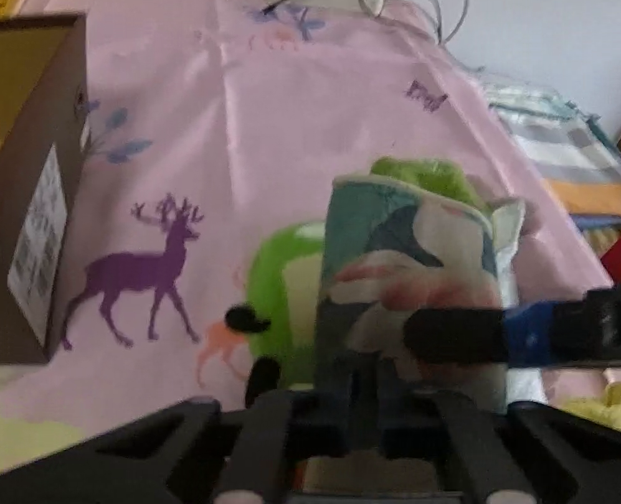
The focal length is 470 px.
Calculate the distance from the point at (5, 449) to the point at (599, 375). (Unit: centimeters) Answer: approx. 38.1 cm
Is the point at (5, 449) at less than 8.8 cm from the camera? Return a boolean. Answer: false
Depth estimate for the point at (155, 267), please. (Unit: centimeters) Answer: approx. 27.6 cm
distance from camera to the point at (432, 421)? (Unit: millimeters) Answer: approx. 87 mm
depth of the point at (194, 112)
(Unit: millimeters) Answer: approx. 376 mm
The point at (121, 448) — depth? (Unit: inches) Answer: approx. 3.0 in
